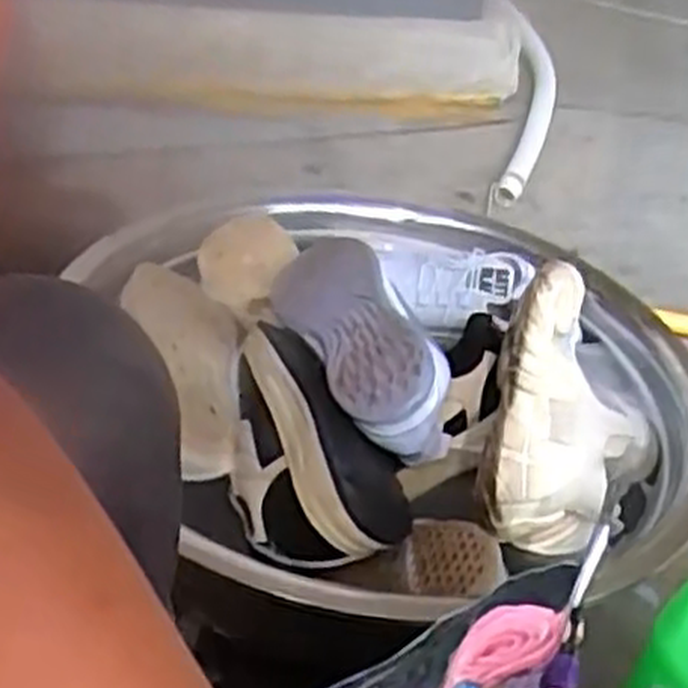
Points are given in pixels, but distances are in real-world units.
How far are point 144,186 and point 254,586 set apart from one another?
833 millimetres

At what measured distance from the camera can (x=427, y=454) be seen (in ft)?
2.657

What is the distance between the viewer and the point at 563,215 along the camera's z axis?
56.92 inches

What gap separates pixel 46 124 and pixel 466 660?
1210 mm

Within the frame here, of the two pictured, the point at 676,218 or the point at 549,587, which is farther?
the point at 676,218

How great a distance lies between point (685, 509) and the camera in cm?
74.7

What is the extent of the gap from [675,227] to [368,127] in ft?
1.557

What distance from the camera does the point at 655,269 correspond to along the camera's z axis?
56.25 inches

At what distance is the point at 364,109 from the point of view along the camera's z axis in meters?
1.434

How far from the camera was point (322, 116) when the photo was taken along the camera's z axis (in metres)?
1.456

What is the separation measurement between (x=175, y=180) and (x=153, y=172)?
0.100 ft

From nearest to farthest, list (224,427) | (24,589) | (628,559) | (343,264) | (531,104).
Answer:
(24,589) < (628,559) < (224,427) < (343,264) < (531,104)

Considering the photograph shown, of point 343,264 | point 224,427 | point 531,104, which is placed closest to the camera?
point 224,427

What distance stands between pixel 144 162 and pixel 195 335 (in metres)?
0.547

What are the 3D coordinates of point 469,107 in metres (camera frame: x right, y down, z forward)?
(0.180, -0.338, 1.459)

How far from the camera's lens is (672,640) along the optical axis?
0.602m

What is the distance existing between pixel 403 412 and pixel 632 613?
0.359 m

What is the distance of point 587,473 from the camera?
699 millimetres

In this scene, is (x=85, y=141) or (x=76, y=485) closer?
(x=76, y=485)

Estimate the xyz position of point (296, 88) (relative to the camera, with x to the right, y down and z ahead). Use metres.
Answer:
(-0.066, -0.357, 1.428)

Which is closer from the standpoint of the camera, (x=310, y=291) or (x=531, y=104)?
(x=310, y=291)

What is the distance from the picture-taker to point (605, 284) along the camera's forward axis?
99.9 centimetres

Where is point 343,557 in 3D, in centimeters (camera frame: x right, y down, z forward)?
(0.0, 14.8, 70.8)
